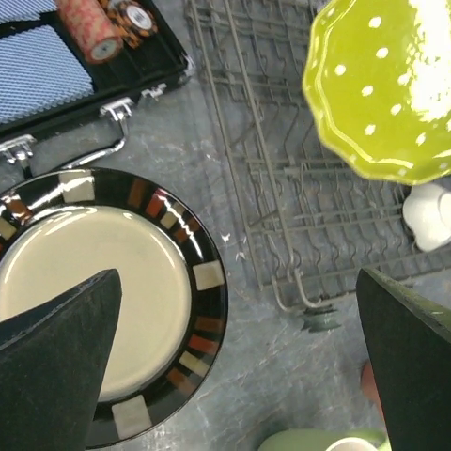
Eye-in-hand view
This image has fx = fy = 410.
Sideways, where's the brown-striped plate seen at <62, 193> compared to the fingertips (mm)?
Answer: 149 mm left
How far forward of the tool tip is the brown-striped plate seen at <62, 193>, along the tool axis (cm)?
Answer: 15.7 cm
